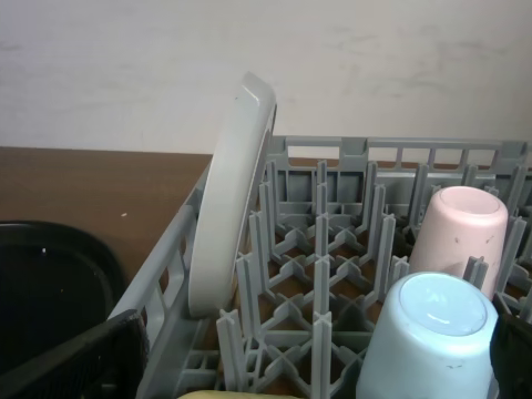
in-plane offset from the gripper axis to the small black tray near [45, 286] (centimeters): left 26; down 14
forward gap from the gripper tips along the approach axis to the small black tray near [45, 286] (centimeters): 20
